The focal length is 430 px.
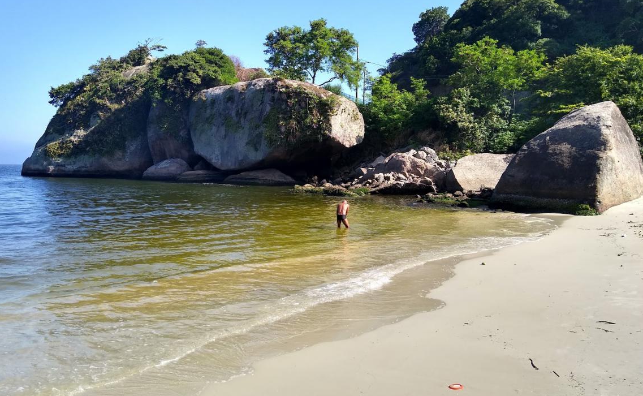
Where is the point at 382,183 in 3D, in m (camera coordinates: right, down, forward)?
(3.39, -0.81, 24.46)

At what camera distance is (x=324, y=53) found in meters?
36.5

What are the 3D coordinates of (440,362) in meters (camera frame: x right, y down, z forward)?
(1.09, 1.51, 3.99)

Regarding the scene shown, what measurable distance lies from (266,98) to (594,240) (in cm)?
2595

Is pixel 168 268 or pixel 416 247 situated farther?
pixel 416 247

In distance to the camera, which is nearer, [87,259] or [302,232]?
[87,259]

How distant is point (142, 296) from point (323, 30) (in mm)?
33943

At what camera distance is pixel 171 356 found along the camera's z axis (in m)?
4.39

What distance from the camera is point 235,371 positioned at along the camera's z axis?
159 inches

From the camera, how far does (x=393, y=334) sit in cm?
479

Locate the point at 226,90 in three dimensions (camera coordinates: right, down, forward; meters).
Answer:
(-7.80, -8.77, 35.33)

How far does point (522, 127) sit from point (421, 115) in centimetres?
739

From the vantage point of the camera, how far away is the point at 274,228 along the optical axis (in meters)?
13.0

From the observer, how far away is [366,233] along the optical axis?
40.0ft

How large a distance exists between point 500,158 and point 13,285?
2049cm

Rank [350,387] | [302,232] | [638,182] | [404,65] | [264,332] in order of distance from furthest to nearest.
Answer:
1. [404,65]
2. [638,182]
3. [302,232]
4. [264,332]
5. [350,387]

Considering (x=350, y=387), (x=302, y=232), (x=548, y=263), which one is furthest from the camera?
(x=302, y=232)

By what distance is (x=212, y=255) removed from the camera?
30.7 ft

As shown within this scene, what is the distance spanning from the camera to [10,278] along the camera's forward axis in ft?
24.1

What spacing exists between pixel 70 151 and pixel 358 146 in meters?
27.9

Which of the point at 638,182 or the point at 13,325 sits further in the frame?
the point at 638,182

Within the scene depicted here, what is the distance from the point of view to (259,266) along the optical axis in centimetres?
841

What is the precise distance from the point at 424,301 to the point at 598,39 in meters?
41.9
